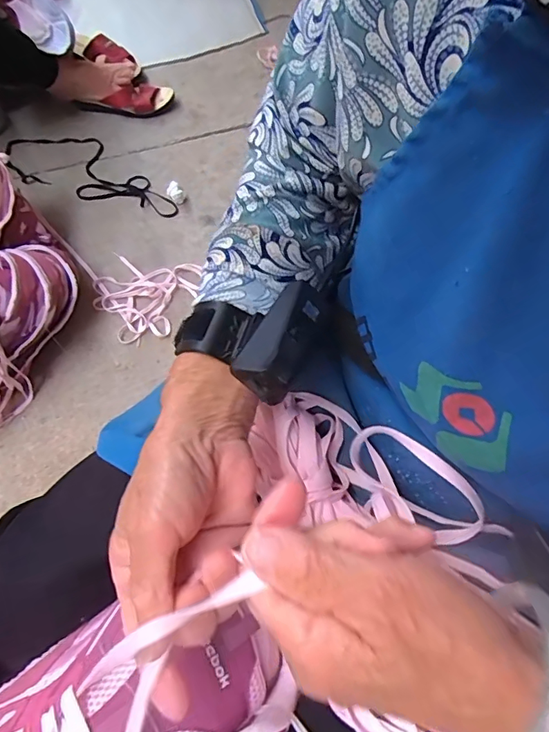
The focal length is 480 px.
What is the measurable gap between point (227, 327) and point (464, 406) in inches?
5.25

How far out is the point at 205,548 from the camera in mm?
263

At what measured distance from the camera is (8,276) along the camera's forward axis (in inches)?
26.91

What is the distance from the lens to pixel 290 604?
0.191 metres

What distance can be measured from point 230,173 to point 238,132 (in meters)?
0.125

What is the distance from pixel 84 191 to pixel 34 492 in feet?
2.020

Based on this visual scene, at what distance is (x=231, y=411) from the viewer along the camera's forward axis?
26.9 centimetres

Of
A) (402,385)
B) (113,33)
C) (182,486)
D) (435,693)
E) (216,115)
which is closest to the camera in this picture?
(435,693)

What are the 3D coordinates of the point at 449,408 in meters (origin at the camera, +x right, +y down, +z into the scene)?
(0.089, 0.021, 0.249)

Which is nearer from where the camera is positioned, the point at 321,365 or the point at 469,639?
the point at 469,639

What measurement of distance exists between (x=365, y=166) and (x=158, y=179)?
86.7 cm

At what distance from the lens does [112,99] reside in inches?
41.19

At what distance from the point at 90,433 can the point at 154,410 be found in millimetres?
448

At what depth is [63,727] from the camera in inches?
10.75

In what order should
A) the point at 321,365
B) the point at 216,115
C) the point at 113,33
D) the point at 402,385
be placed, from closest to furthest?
the point at 402,385 < the point at 321,365 < the point at 216,115 < the point at 113,33

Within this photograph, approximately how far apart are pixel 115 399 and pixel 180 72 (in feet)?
2.866

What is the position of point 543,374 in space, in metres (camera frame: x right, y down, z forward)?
(0.115, 0.003, 0.209)

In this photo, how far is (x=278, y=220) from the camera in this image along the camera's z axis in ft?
0.985

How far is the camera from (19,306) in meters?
0.713

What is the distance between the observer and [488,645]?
168mm

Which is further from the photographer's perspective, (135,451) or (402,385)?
(135,451)

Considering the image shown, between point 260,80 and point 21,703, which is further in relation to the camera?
point 260,80

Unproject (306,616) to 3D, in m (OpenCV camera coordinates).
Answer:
(0.012, 0.092, 0.187)
